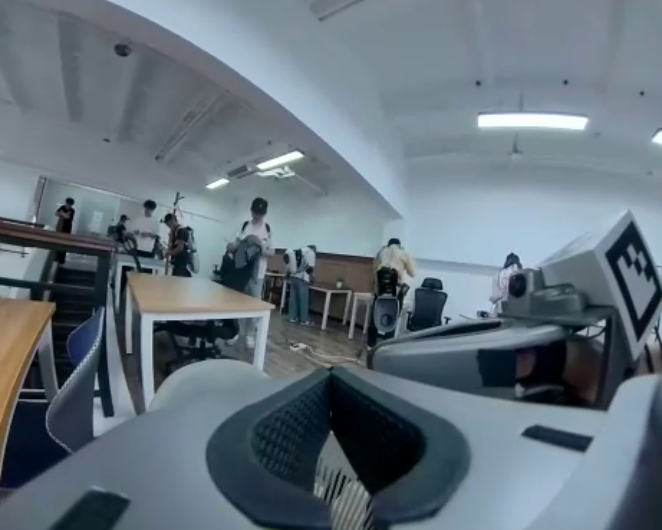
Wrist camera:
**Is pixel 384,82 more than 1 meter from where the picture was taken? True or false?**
true

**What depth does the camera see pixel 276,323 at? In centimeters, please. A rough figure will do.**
Pixel 276,323 sits about 304 centimeters away.

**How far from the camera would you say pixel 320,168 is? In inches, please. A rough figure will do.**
Close to 156 inches.

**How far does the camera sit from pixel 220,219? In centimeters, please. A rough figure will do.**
About 556 centimeters from the camera.

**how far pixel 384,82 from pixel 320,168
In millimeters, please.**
Around 2142 millimeters, point to point.

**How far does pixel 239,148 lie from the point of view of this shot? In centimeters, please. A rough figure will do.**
I'd estimate 383 centimeters.

